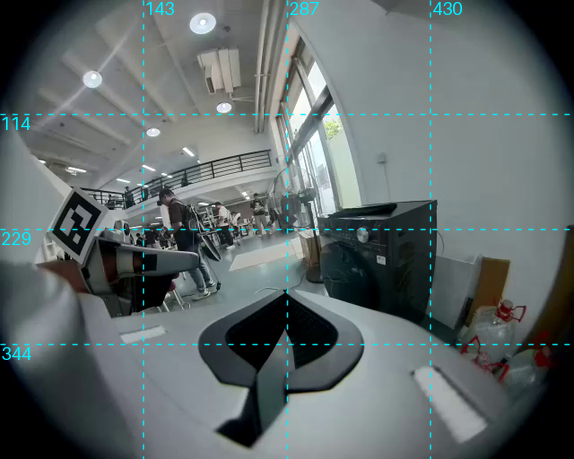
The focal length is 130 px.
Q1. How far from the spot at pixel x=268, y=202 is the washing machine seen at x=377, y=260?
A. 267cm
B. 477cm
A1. B

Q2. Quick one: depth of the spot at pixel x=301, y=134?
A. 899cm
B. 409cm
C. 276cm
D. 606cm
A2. C

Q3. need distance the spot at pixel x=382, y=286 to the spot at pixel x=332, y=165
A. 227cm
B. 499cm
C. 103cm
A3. A

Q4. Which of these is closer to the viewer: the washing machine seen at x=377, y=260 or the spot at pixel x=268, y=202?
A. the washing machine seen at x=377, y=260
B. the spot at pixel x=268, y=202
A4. A

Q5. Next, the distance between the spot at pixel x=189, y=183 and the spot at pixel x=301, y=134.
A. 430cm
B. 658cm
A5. A

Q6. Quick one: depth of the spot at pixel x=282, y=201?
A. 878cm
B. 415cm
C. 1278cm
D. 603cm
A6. B

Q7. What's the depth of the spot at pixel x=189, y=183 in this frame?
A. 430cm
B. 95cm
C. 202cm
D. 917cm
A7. A

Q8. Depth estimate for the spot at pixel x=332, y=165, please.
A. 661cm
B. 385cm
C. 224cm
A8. C

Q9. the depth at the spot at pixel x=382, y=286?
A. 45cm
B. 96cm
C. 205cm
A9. A

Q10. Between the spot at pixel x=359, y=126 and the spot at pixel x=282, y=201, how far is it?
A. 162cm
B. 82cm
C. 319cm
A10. C

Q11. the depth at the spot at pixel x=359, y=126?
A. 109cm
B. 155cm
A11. A

